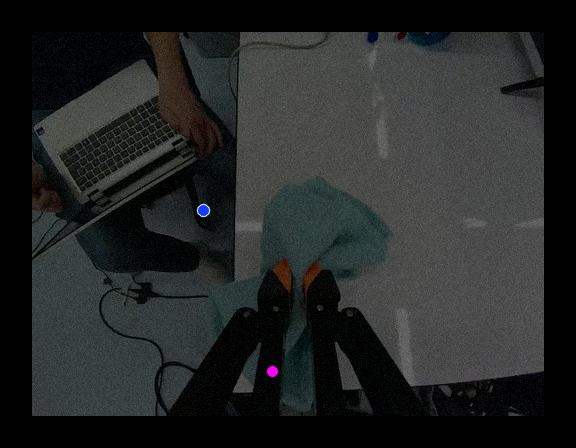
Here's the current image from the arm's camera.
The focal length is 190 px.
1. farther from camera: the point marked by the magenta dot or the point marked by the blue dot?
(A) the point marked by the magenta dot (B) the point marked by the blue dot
(B)
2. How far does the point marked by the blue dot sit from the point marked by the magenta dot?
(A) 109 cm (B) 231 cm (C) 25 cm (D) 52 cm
(A)
